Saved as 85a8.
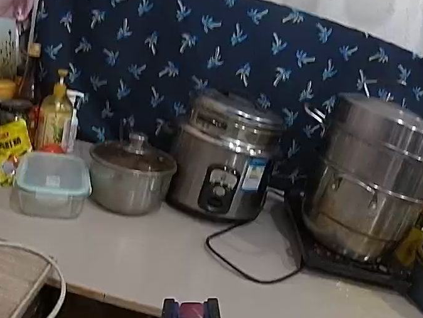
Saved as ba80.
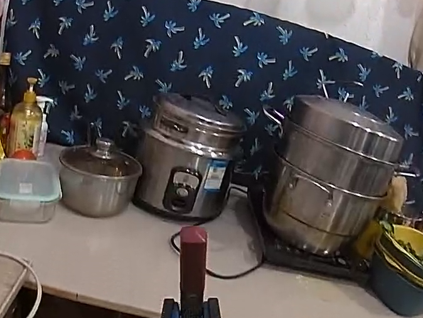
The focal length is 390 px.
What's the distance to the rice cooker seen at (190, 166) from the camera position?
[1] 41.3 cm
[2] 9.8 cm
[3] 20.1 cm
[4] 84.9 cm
[4] 84.9 cm
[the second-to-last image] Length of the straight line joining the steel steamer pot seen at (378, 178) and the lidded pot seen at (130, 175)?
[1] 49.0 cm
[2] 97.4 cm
[1] 49.0 cm
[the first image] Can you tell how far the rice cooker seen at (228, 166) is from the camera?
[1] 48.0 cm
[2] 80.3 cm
[2] 80.3 cm
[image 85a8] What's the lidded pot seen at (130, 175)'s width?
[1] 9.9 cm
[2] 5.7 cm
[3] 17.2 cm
[3] 17.2 cm
